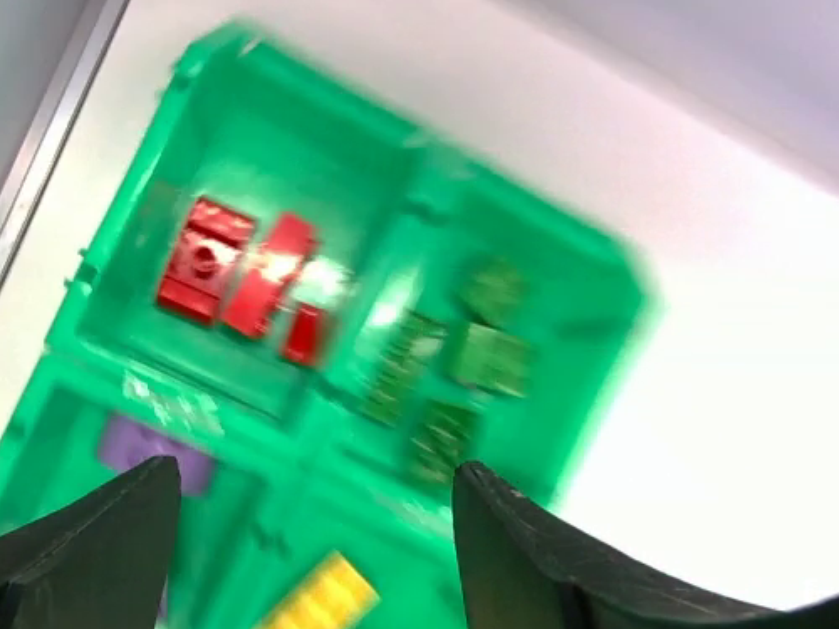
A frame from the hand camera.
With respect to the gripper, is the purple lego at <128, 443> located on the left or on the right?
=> left
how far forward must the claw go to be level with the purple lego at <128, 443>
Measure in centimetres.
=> about 11.0 centimetres
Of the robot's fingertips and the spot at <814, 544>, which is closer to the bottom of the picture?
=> the spot at <814, 544>
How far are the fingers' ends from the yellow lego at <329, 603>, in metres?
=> about 0.230 metres
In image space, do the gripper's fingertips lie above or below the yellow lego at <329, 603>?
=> above
